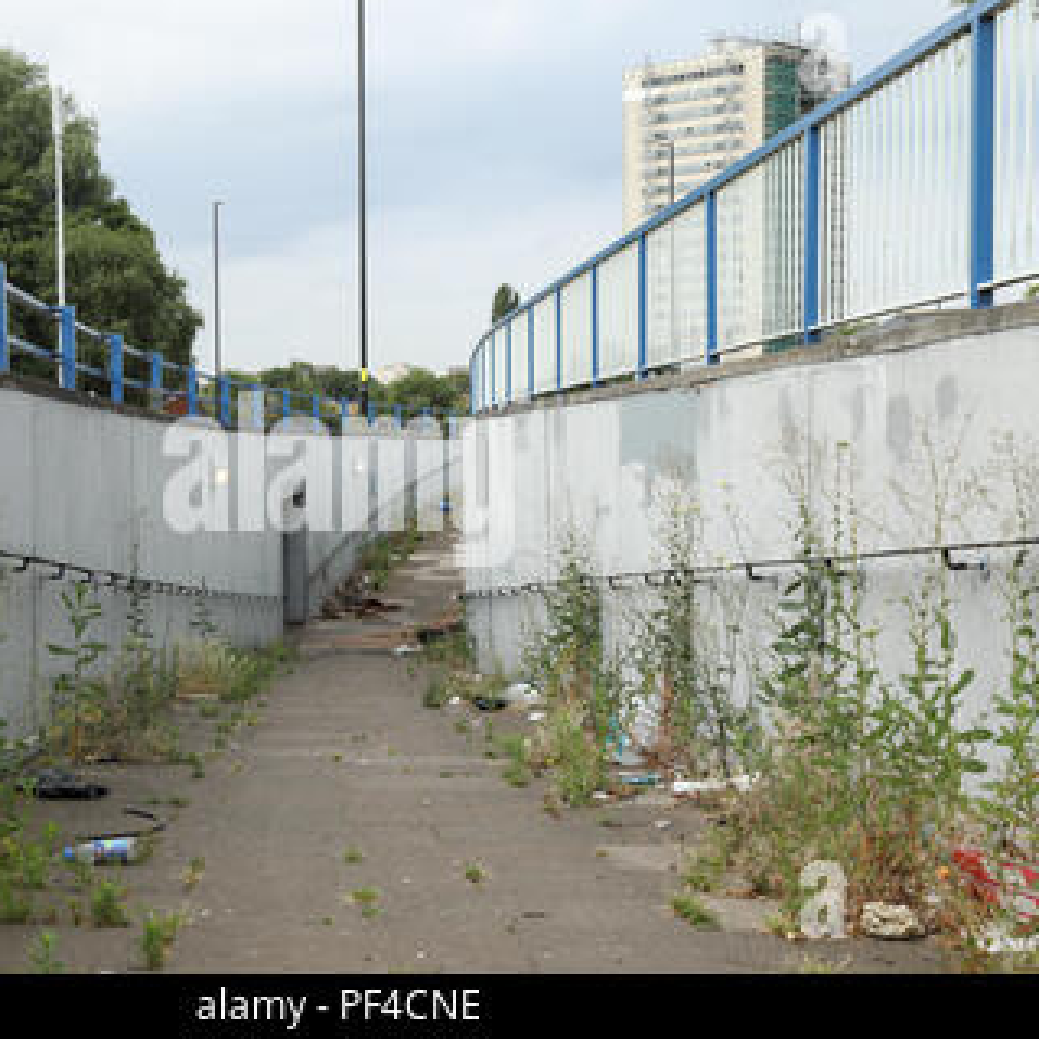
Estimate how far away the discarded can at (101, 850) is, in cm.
614.8
